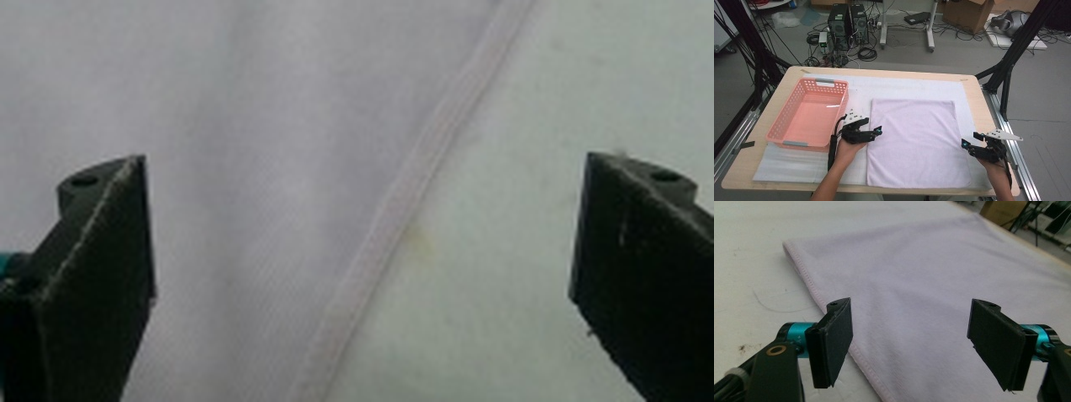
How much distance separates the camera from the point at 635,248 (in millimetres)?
91

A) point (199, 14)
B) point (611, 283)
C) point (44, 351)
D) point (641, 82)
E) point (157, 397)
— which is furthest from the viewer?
point (199, 14)

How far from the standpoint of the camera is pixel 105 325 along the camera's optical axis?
83 mm

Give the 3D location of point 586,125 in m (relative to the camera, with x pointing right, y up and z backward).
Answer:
(0.055, 0.019, -0.177)

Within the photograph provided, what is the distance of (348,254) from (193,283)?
0.034 m

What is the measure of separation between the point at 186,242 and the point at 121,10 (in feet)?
0.298

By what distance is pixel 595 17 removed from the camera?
0.200 metres

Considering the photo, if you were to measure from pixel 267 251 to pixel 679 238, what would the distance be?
93 millimetres

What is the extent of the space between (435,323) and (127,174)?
0.240ft

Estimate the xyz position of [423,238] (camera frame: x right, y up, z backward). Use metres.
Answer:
(0.014, -0.008, -0.158)

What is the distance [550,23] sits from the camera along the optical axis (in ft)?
0.655

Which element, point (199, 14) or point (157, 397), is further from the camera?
point (199, 14)

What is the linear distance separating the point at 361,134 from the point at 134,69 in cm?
6.9

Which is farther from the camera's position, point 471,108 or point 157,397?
point 471,108

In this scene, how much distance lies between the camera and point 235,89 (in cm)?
18.7

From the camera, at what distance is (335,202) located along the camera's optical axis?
0.164 meters

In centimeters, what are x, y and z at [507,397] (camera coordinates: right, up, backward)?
(2.8, -3.7, -13.6)

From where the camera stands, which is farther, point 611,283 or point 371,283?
point 371,283

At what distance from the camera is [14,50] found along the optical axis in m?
0.200

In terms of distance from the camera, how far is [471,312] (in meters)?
0.147

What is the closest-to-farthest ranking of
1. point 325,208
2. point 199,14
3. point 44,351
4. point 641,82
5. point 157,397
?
point 44,351
point 157,397
point 325,208
point 641,82
point 199,14

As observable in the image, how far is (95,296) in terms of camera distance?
0.263ft

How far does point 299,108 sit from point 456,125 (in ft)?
0.130
